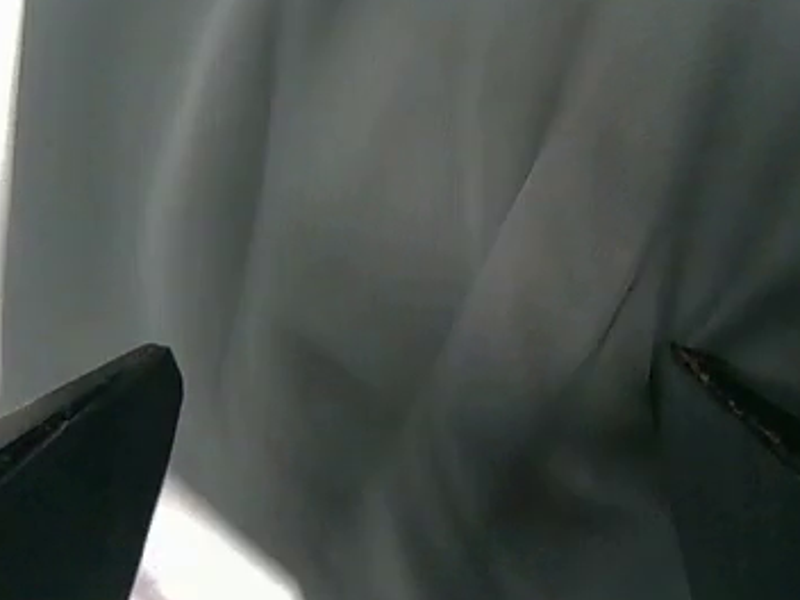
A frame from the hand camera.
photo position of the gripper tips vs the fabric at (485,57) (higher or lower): lower
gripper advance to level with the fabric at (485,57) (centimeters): 3.9
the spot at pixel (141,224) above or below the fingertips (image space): above
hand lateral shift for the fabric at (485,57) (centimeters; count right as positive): 1.1
